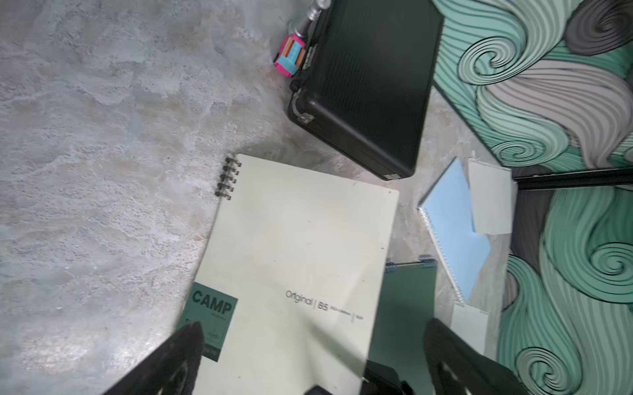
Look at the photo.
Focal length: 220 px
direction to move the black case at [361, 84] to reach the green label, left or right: left
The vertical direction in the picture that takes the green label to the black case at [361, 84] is up.
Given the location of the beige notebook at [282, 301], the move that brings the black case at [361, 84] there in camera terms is 93 mm to the left, 234 mm down and 79 mm back.
